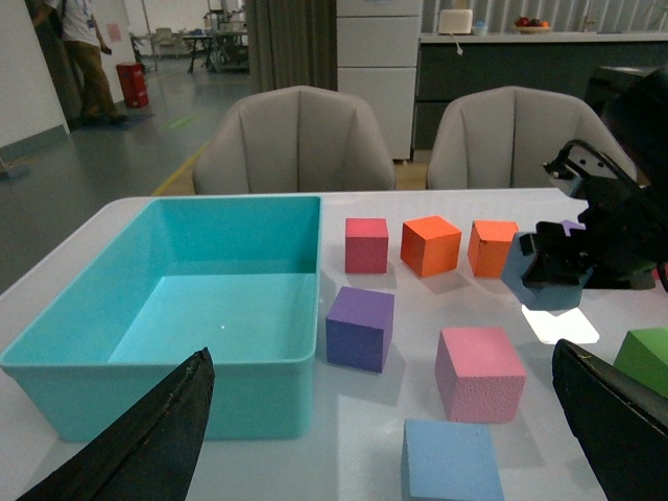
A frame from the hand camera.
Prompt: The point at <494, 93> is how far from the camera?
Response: about 1.037m

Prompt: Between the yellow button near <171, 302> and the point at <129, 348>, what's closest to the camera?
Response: yellow button not found

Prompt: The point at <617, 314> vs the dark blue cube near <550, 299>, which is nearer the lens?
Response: the dark blue cube near <550, 299>

